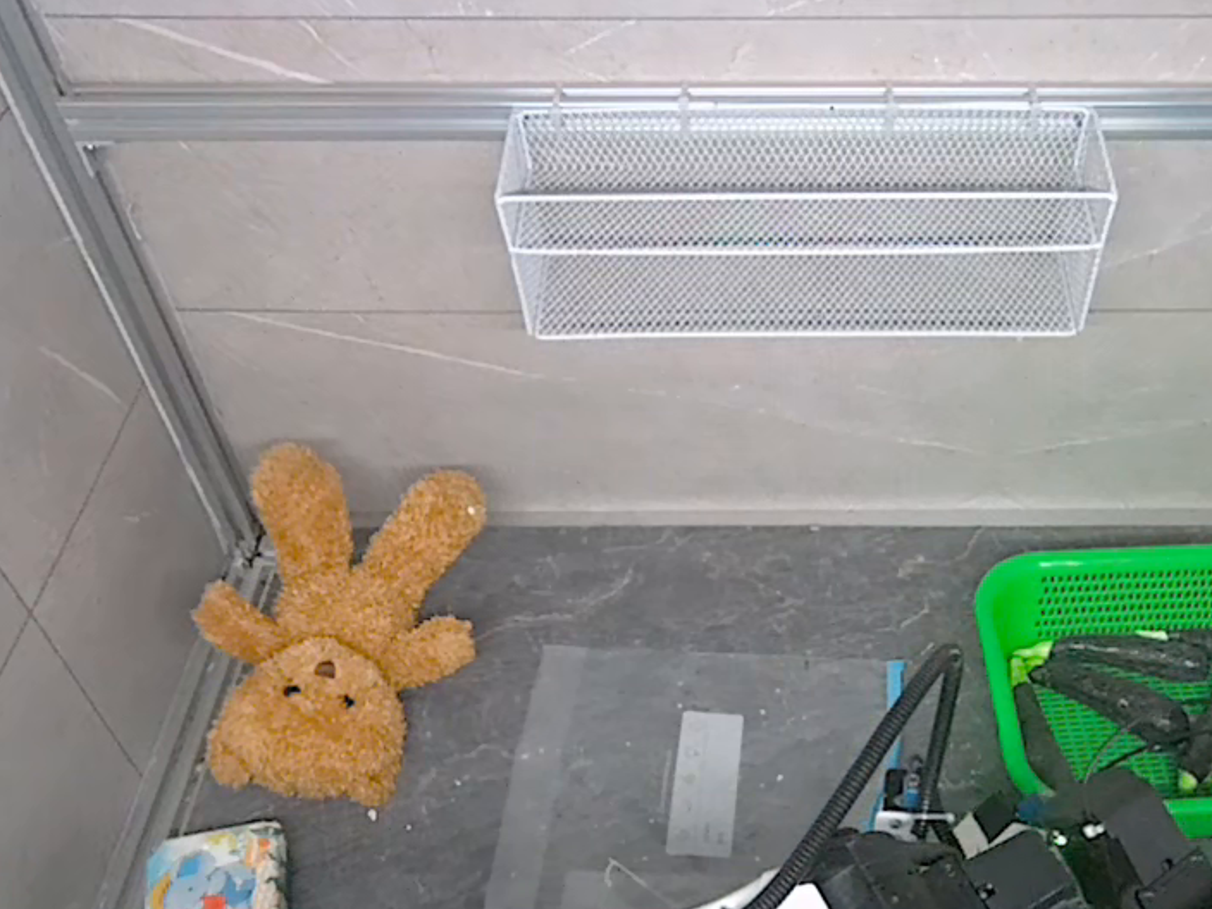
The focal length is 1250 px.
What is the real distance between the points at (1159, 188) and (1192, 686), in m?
0.414
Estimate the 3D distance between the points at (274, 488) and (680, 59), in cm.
49.5
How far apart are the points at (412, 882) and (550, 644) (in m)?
0.252
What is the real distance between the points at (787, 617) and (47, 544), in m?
0.604
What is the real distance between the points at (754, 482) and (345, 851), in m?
0.512
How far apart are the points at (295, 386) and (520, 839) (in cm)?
47.5
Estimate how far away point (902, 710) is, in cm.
59.6
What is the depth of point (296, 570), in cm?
108.0
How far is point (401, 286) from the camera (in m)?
1.063
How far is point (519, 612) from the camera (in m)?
1.169
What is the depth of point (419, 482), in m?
1.108
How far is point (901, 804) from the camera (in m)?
0.728
